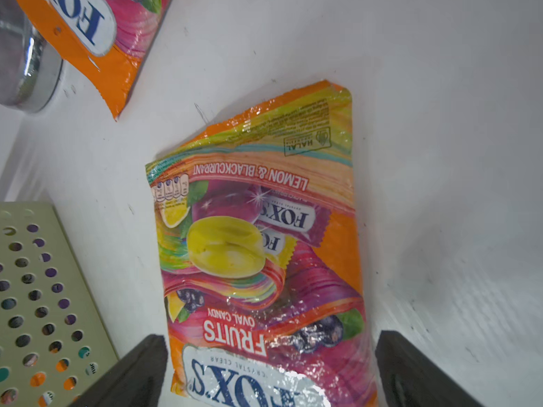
Counting only the direction the gripper points, the pale green basket at pixel x=1, y=243 is ahead of the jaw tips by 9.2 cm.
The horizontal offset in the image from the tool tip to the pale green basket at pixel x=1, y=243 is 21.1 cm left.
